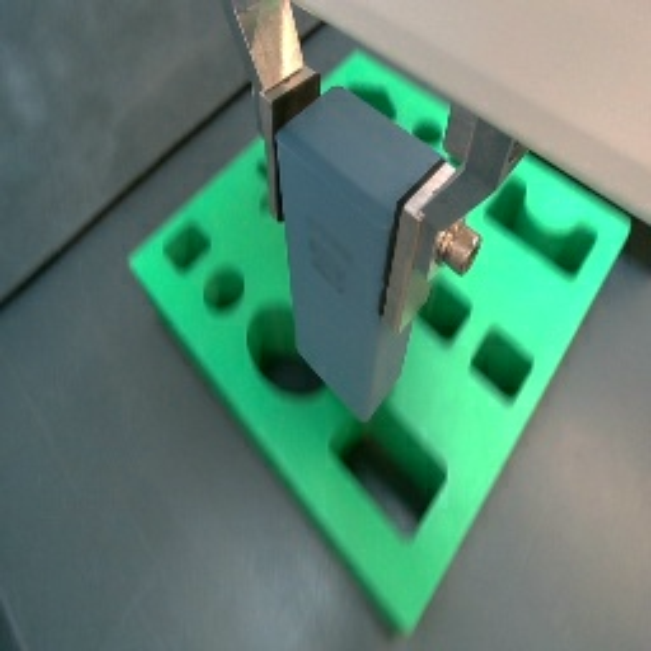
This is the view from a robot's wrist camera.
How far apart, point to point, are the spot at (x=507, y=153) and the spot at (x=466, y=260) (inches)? 1.1 inches
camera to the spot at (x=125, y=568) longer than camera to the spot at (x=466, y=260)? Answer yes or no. Yes
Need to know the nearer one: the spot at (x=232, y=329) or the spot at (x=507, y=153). The spot at (x=507, y=153)
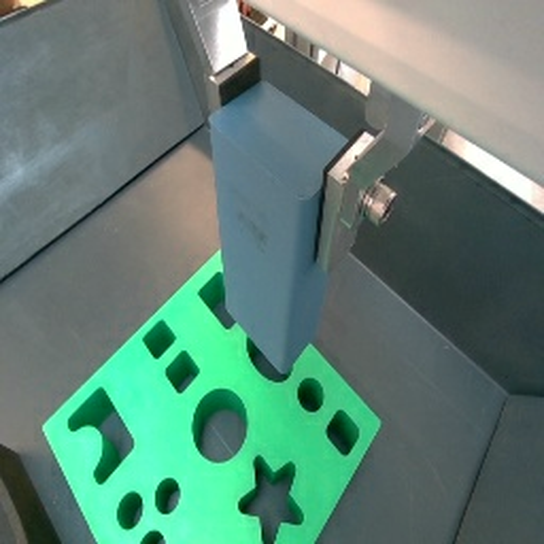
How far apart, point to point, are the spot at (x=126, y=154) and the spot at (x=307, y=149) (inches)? 18.2 inches
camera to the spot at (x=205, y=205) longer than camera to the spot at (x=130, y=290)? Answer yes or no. Yes
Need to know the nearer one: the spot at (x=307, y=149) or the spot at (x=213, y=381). The spot at (x=307, y=149)
